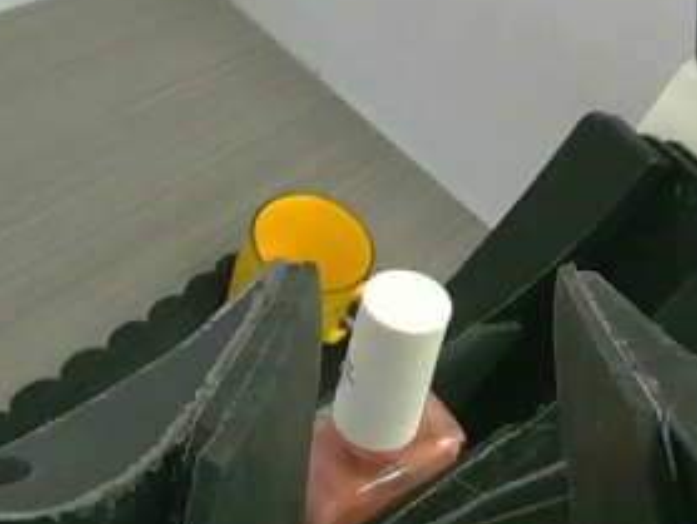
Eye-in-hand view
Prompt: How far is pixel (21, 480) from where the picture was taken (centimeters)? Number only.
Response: 7.3

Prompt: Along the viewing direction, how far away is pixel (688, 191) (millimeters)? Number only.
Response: 221

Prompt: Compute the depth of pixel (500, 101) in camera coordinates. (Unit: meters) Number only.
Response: 0.875

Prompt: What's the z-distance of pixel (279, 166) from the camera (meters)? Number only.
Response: 0.855

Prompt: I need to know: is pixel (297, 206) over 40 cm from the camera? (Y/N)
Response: Y

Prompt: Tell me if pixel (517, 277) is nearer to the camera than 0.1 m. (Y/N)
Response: N

